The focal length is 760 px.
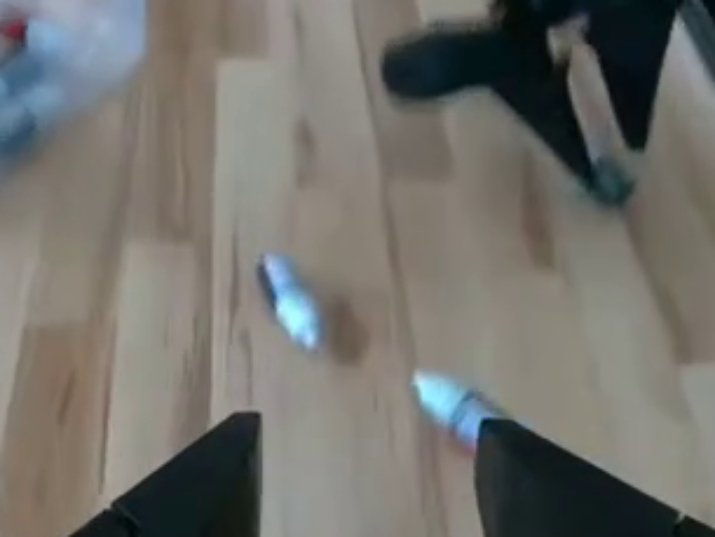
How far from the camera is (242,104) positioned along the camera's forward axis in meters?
0.461

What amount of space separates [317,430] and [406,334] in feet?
0.224

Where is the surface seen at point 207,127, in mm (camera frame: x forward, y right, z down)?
(445, -88, -81)

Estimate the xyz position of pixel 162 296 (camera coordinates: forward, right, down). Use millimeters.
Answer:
(369, -96, 14)

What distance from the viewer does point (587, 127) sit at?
47.5 centimetres

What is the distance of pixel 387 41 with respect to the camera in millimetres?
512

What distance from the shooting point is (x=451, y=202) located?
1.403 feet

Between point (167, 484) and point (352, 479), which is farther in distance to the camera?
point (352, 479)

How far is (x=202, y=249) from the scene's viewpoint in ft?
1.277

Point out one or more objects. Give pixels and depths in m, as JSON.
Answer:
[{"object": "loose bottles", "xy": [291, 306], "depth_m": 0.358}]

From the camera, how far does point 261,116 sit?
45.5cm

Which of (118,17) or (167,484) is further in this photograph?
(118,17)

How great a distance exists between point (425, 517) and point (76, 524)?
0.473ft

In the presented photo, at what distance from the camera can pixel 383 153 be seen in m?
0.447

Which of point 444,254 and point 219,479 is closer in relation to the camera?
point 219,479

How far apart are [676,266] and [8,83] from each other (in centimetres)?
37.1

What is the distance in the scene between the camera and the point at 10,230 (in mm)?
384

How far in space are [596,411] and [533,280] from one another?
0.078 meters
